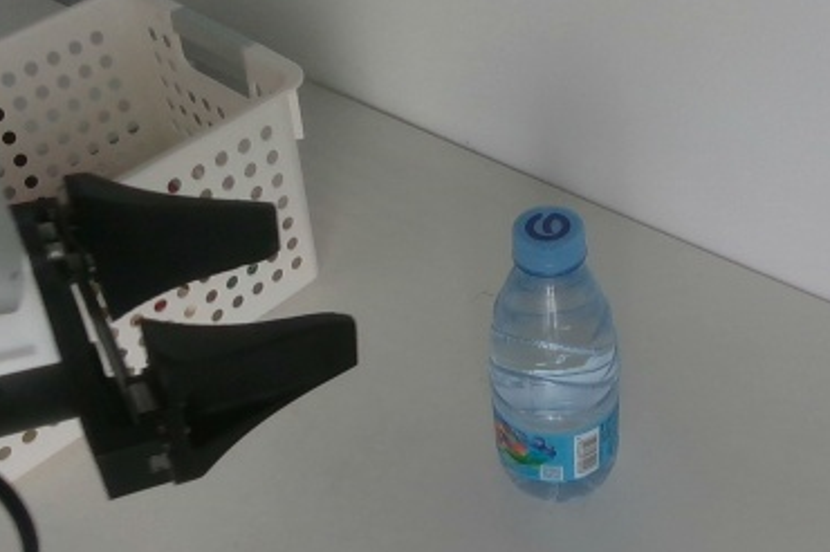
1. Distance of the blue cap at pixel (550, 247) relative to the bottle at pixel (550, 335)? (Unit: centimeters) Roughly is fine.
5 cm
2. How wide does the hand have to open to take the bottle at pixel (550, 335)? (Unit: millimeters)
61 mm
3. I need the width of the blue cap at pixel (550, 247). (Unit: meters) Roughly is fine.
0.03 m
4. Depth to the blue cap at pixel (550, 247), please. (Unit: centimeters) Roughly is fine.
44 cm
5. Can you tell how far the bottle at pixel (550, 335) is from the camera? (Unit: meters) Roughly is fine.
0.46 m
